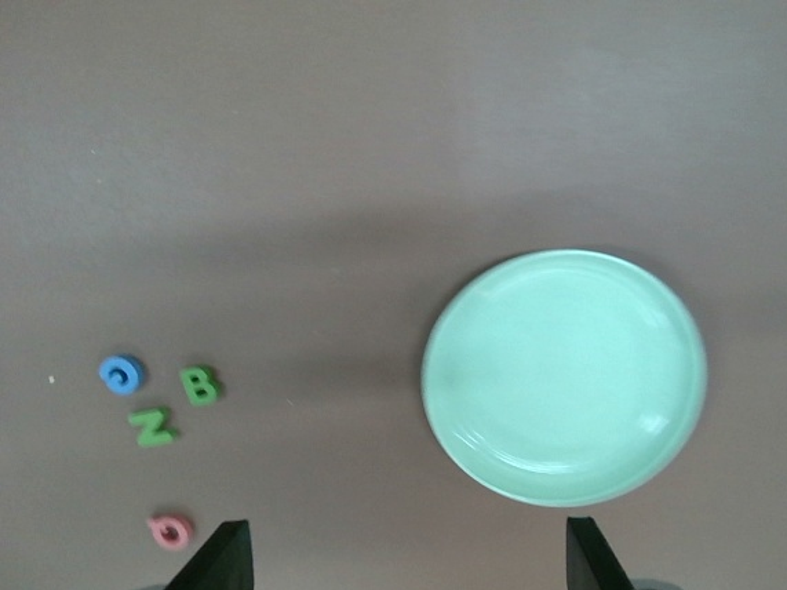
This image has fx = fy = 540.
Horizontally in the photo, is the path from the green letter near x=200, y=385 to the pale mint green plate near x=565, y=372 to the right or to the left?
right

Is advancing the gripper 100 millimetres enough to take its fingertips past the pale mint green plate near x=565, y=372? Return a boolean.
false

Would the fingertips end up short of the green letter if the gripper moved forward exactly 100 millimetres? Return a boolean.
true

